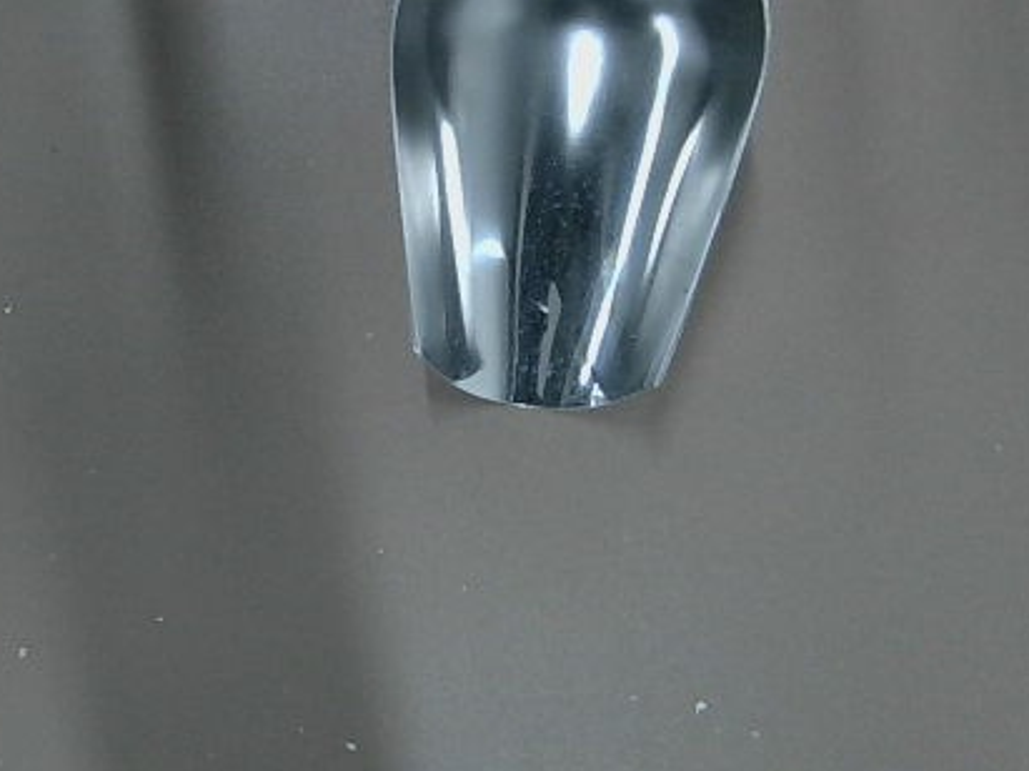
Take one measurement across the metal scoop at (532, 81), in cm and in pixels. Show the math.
Real size: about 9.7 cm
Edge pixels: (391, 81), (762, 81)
Size in the image = 762 - 391 = 371 px
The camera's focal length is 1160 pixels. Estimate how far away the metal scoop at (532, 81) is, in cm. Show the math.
Distance = focal length * real size / size in the image = 1160 * 9.7 / 371 = 30.3 cm
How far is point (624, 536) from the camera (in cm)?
33.7
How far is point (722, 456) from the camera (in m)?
0.335
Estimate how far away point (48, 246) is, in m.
0.345
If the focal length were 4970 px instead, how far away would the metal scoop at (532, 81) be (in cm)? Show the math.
Distance = focal length * real size / size in the image = 4970 * 9.7 / 371 = 129.9 cm
